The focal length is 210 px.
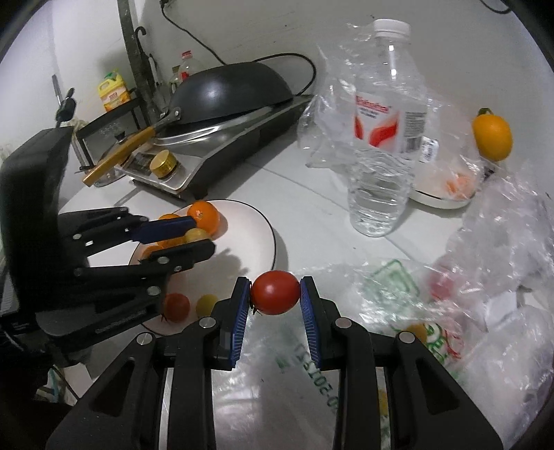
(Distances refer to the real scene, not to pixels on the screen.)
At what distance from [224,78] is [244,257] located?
34.3 cm

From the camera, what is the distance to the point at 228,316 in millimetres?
83

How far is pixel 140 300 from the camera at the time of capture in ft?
0.308

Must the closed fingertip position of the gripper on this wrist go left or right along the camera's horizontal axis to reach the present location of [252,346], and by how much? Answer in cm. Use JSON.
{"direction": "left", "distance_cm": 2.0}

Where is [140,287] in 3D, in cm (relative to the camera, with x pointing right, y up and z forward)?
(-7.7, -3.6, 10.2)

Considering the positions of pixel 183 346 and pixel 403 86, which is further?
pixel 403 86

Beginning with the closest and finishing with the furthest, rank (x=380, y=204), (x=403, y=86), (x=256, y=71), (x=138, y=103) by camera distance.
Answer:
(x=403, y=86) < (x=380, y=204) < (x=256, y=71) < (x=138, y=103)

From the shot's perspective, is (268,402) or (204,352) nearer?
(204,352)

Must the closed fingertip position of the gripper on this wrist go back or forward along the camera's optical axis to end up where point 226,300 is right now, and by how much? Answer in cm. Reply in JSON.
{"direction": "back", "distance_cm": 3.5}

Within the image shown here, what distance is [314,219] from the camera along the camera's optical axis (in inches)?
10.31

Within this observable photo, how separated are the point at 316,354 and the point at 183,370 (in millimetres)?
48

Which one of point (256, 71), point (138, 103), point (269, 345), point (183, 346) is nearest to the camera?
point (183, 346)

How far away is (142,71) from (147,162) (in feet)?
2.704

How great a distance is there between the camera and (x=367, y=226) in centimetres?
22.3

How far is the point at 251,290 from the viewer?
0.376 ft

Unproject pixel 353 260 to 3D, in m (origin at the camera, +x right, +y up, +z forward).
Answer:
(0.083, -0.036, 0.211)

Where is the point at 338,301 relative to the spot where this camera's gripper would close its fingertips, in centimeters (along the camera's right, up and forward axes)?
(5.5, -2.9, 4.1)

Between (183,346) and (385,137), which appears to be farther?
(385,137)

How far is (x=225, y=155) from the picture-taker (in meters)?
0.306

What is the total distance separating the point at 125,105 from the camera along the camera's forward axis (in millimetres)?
687

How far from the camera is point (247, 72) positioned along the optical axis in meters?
0.344

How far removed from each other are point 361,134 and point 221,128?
240 mm

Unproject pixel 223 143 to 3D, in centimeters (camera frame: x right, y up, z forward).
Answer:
(-7.2, 11.7, 28.1)

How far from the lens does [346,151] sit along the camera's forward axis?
0.895 feet

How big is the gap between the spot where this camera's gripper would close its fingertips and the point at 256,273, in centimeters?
7.3

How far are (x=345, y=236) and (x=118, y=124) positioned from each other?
4.055 feet

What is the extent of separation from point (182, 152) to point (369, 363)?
1.097 feet
